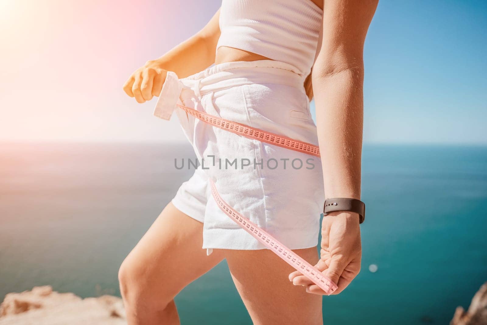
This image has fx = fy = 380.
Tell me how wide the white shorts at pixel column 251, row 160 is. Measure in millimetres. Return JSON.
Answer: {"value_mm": 340}
